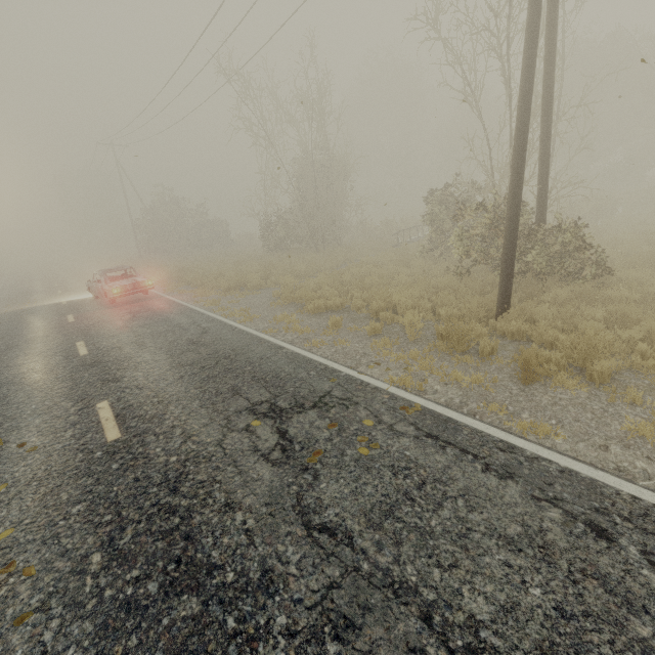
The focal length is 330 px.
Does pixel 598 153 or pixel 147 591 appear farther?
pixel 598 153

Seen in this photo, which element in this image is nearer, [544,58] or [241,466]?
[241,466]

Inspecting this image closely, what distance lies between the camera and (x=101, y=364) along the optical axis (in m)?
7.63

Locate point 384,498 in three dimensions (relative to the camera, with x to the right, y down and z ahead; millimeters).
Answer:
(567, 1711, 3270)

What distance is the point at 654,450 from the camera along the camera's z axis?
12.1ft

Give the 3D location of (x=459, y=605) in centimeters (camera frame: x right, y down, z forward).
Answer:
(94, 199, 234)

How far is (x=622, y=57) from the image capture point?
25156mm

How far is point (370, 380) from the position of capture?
5645 millimetres

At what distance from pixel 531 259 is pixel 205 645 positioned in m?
9.77

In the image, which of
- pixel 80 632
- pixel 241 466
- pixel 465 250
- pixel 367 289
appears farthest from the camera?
pixel 367 289

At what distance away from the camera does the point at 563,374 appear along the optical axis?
530cm

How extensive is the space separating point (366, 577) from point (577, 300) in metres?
8.09

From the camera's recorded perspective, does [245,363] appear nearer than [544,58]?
Yes

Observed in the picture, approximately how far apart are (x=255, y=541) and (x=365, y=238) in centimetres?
2412

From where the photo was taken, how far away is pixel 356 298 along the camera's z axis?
1083 cm

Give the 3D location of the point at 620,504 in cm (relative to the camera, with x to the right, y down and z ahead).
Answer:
(267, 161, 298)

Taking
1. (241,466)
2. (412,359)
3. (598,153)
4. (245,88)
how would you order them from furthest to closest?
(598,153)
(245,88)
(412,359)
(241,466)

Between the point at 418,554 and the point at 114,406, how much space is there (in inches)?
211

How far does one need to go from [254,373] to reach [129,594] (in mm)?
3867

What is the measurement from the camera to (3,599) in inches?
110
